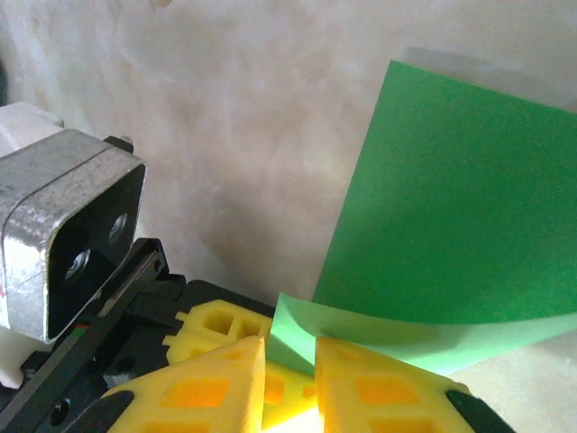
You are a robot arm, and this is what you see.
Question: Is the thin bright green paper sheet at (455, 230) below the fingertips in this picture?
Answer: No

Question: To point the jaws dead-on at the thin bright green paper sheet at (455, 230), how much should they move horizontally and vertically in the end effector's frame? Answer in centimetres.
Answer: Right by 4.5 centimetres, up by 2.8 centimetres

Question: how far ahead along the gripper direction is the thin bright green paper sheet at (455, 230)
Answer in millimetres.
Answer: About 17 millimetres

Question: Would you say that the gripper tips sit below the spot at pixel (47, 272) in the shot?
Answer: Yes

